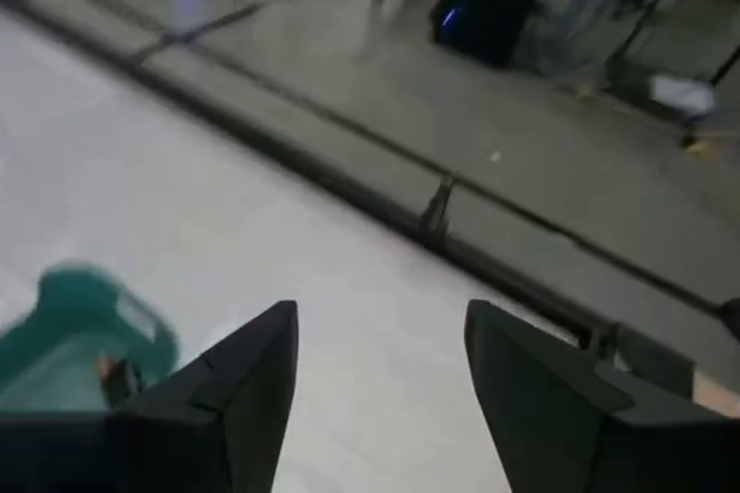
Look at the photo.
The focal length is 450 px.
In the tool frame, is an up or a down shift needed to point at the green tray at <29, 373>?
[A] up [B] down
B
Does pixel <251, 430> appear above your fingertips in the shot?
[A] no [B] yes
A
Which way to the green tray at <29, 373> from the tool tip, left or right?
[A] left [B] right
A
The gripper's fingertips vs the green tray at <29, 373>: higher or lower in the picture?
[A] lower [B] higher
B
